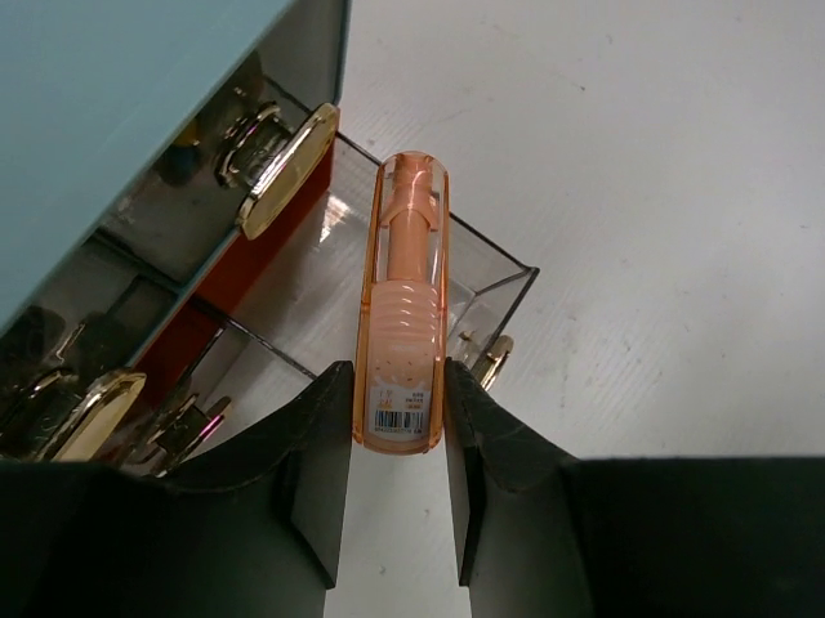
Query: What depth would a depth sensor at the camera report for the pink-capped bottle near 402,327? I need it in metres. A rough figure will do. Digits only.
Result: 0.14
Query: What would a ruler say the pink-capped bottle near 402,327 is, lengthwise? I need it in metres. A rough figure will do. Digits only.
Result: 0.08
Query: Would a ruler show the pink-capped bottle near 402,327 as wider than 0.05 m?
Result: no
